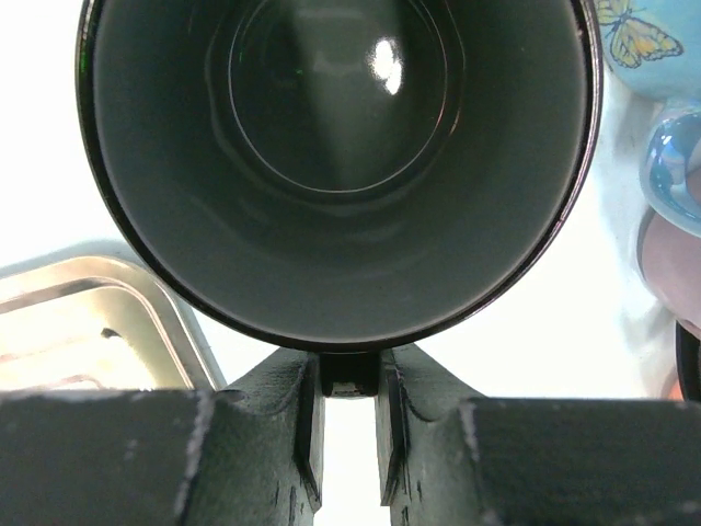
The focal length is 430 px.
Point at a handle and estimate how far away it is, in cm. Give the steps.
Location: (670, 159)
Endpoints: (670, 101), (670, 221)
Size in the image = 221 − 101 = 120 px
Physical size ≈ 4.4 cm
Distance = focal length × physical size ÷ size in the image = 430 × 4.4 ÷ 120 = 15.8 cm
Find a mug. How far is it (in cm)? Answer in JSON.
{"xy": [651, 37], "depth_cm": 14.2}
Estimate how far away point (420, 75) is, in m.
0.128
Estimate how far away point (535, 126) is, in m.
0.097
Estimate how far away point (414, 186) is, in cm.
12.9
